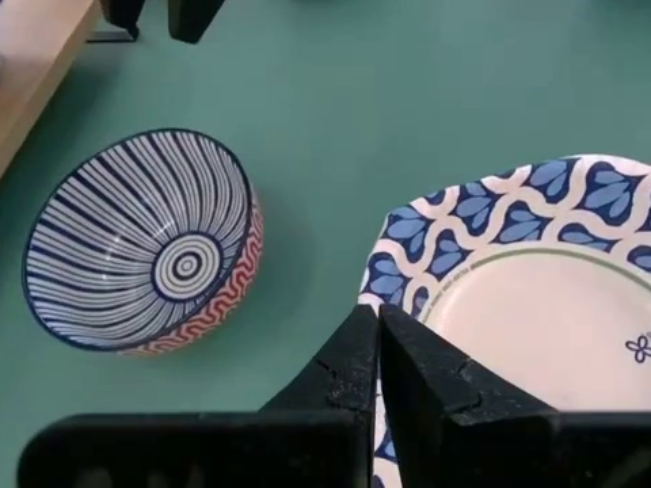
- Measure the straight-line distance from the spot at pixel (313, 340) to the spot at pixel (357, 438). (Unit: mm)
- around 200 millimetres
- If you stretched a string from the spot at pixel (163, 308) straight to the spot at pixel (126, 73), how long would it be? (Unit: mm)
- around 223 millimetres
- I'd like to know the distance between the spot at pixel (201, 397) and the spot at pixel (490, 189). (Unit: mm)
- around 180 millimetres
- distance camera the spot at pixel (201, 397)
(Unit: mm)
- around 231 millimetres
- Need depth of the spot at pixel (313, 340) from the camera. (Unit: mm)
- around 233 millimetres
